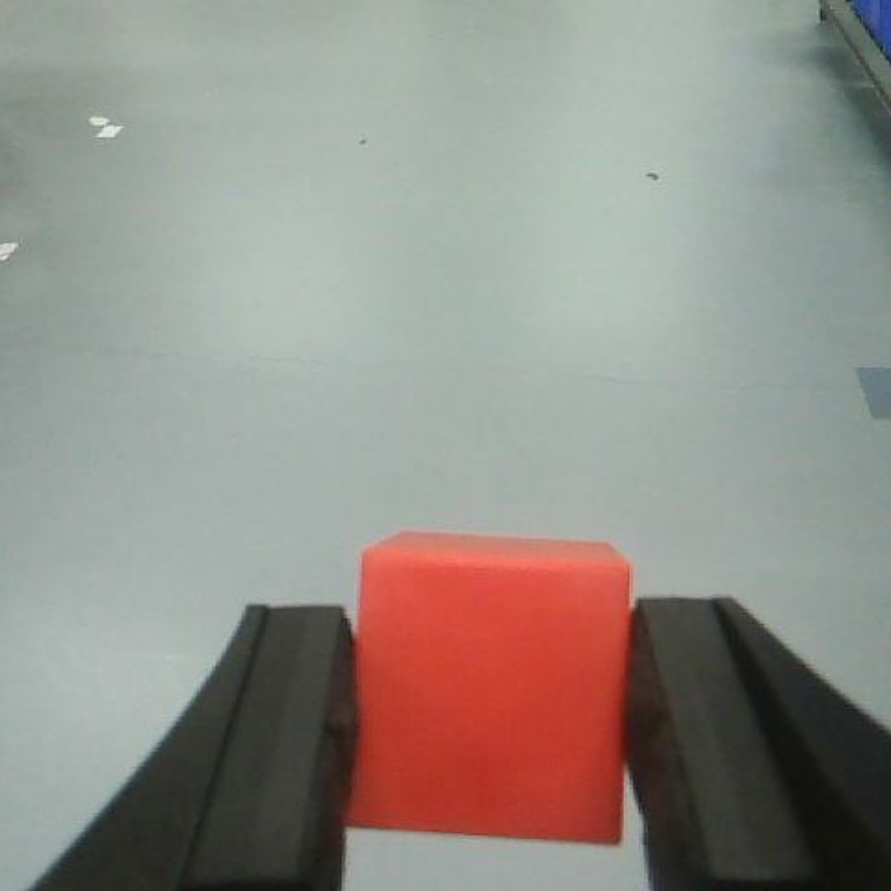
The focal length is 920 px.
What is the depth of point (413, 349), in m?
1.70
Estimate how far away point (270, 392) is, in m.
1.64
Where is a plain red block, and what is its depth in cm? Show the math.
Location: (490, 639)
Edges: (484, 835), (498, 538)
Span in pixels = sqrt((498 - 484)^2 + (835 - 538)^2) = 297 px
True span ≈ 3.6 cm
Depth = focal length * true span / span in pixels = 920 * 3.6 / 297 = 11.2 cm
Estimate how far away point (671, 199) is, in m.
2.04
